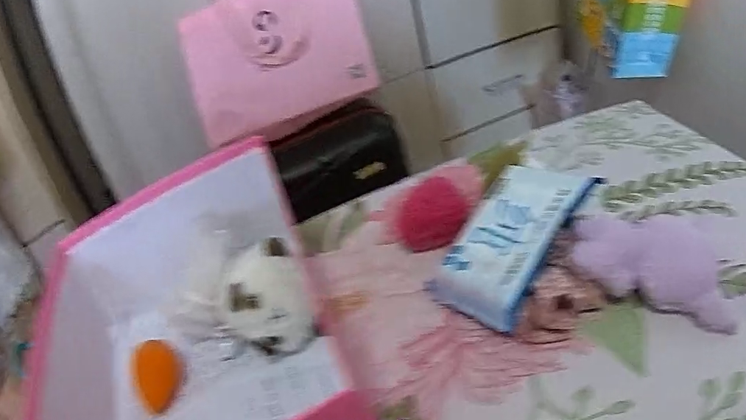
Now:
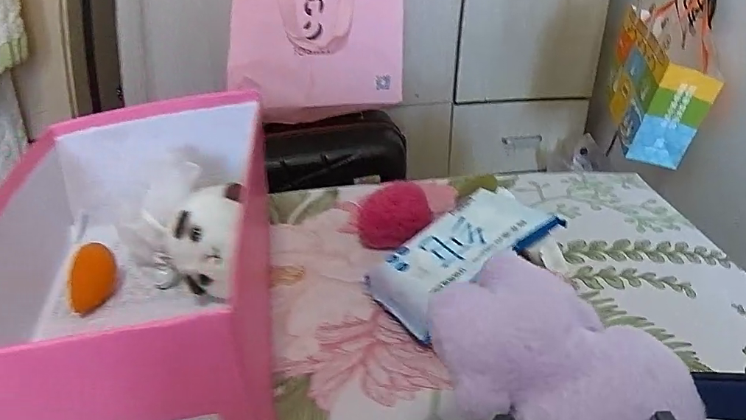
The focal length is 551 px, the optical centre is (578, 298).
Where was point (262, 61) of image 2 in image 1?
[230, 90]
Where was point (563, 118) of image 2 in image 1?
[538, 51]
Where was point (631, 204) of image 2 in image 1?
[645, 134]
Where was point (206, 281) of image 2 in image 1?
[276, 341]
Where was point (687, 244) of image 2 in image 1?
[710, 162]
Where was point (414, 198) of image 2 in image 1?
[447, 192]
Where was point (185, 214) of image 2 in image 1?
[236, 286]
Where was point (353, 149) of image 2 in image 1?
[346, 145]
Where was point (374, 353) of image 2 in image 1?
[463, 356]
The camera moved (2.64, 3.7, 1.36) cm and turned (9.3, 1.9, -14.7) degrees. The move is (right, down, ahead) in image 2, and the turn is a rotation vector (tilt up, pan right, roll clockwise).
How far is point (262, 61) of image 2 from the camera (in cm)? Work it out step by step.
Same point in image 1: (230, 90)
Lens distortion: too large to triangulate
Depth by eye ≈ 74.7 cm
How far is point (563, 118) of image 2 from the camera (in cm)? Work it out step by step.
Same point in image 1: (538, 51)
Lens distortion: too large to triangulate
Depth by eye ≈ 127.2 cm
